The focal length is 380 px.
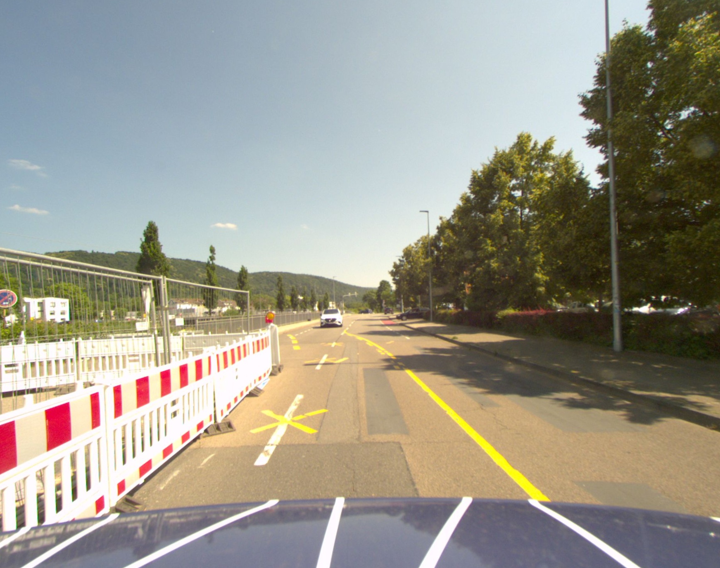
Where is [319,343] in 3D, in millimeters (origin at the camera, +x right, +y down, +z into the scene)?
(-1981, 2907, 17882)

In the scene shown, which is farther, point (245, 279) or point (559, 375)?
point (245, 279)

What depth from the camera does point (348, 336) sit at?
71.8 ft

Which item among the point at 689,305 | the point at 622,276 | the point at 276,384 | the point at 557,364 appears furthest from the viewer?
the point at 689,305

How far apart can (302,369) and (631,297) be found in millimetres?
10542

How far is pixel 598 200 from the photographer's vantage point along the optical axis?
11.0m

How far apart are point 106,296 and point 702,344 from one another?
36.2 feet

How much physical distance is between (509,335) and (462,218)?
9227mm

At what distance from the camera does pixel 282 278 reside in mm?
46386

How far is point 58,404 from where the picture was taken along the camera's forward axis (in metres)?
7.02

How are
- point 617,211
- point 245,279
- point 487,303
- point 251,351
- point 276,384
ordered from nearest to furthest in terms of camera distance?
point 251,351, point 276,384, point 617,211, point 487,303, point 245,279

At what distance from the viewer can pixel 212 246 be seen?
2534 centimetres

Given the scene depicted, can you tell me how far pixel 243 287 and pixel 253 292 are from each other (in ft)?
3.08

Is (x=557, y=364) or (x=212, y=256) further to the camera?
(x=212, y=256)

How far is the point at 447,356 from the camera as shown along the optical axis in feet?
41.0

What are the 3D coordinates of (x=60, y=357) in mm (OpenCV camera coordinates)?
(-6427, 1566, 7618)

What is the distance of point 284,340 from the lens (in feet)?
68.1

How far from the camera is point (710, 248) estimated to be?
25.4 feet

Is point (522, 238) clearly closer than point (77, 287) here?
No

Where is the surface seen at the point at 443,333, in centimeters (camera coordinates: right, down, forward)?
(456, 278, 2105)

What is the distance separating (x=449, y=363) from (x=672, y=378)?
196 inches

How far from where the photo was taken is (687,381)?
738 cm

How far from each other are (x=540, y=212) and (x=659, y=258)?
4442 mm
